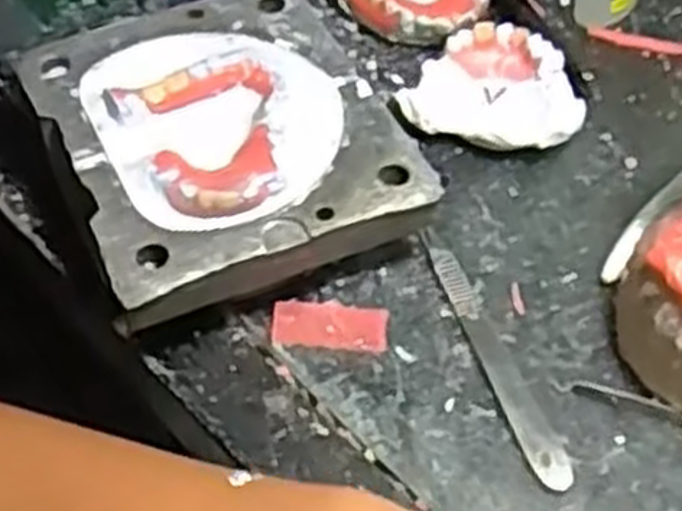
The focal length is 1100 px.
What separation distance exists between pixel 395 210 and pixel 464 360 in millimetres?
57

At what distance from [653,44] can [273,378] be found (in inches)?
9.18

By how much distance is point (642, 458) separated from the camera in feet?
1.177

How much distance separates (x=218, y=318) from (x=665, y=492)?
0.158m

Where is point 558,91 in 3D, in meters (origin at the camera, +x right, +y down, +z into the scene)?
(0.083, -0.063, 0.436)

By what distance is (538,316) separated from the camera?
15.46 inches

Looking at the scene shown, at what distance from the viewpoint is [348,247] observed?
37.0 cm

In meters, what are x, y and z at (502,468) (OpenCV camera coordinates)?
(0.051, 0.069, 0.355)

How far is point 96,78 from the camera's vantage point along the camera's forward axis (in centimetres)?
39.8

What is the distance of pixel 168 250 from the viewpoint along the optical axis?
0.351 meters

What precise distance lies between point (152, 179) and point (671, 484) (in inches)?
7.67

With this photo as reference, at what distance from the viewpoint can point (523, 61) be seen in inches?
17.73

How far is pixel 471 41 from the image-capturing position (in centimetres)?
45.4

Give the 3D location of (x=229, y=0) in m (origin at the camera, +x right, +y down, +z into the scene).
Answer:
(-0.044, -0.098, 0.430)

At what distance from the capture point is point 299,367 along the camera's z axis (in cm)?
37.5

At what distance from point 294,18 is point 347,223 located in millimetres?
102

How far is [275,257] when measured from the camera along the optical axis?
35.9 centimetres

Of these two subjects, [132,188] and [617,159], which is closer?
[132,188]

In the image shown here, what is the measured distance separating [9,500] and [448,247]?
19.0 centimetres

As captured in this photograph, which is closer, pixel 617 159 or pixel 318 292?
pixel 318 292
